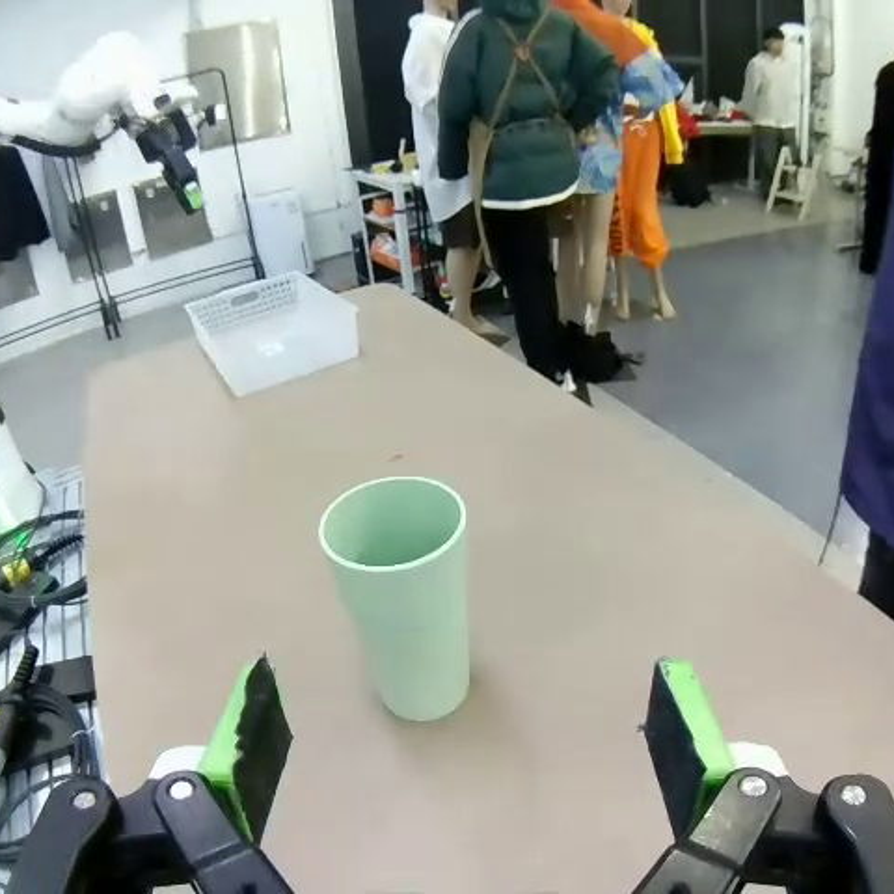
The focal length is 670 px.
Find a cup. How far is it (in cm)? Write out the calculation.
Position in the image: (401, 596)
Opposite edges: (342, 600), (465, 598)
Size in the image = √((465 - 342)² + (600 - 598)²) = 123 px
True size ≈ 7.3 cm
Distance = focal length · true size / size in the image = 670 · 7.3 / 123 = 39.8 cm
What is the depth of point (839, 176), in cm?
445.2
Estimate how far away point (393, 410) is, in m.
0.826
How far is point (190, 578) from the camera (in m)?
0.601
